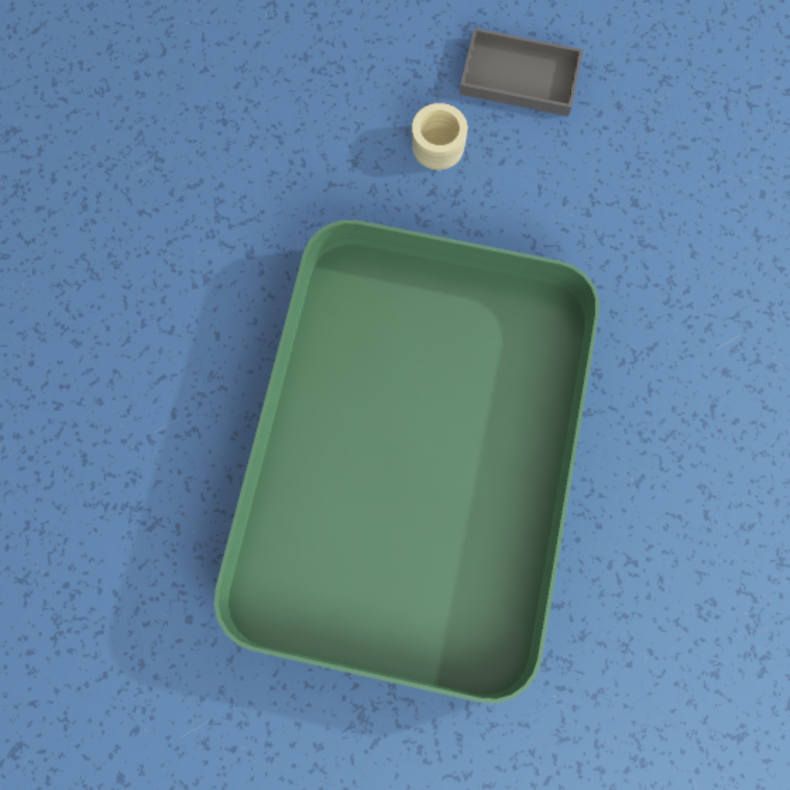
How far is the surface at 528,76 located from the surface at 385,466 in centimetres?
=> 26 cm.
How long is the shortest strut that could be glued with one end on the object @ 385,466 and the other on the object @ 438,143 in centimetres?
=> 6 cm.
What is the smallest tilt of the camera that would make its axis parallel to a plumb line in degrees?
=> 15 deg.
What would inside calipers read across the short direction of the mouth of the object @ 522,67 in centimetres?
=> 4 cm.
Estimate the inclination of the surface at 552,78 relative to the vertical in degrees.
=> 90 deg.
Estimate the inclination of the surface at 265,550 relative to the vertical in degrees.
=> 90 deg.
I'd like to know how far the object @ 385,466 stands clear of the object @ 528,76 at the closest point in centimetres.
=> 11 cm.
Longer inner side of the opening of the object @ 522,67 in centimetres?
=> 7 cm.
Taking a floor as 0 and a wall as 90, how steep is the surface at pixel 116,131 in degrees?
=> 0 deg.
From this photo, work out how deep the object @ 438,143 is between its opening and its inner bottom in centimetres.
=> 2 cm.
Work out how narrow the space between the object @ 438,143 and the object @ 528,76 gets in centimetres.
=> 2 cm.
